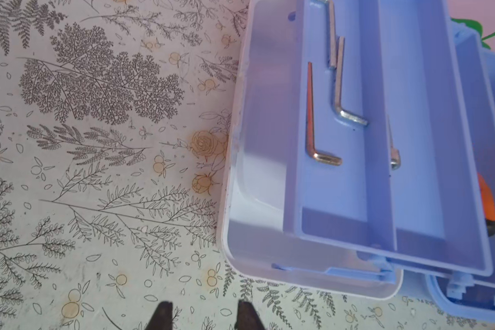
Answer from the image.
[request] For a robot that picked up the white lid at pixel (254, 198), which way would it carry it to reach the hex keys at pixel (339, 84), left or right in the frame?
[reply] right
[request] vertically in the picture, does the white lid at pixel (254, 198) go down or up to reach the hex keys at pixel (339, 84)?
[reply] up
